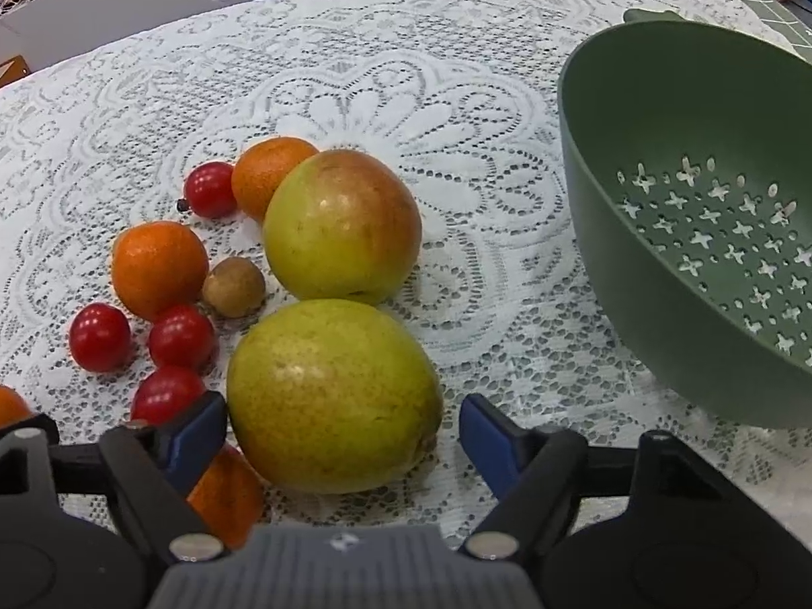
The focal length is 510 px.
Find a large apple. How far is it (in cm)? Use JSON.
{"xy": [343, 220], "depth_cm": 18.1}
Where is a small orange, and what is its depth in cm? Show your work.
Location: (269, 162)
Edges: (238, 205), (292, 138)
Apparent span = √((292 − 238)² + (205 − 138)²) = 86 px
Physical span ≈ 4.3 cm
Distance from the camera = focal length × physical span ÷ apparent span = 510 × 4.3 ÷ 86 = 25.5 cm
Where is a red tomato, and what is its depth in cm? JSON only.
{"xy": [101, 338], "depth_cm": 20.9}
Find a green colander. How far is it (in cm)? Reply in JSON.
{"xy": [728, 177], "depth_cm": 21.7}
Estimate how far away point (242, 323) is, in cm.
22.6
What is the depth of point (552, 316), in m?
0.200
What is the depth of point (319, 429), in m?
0.123
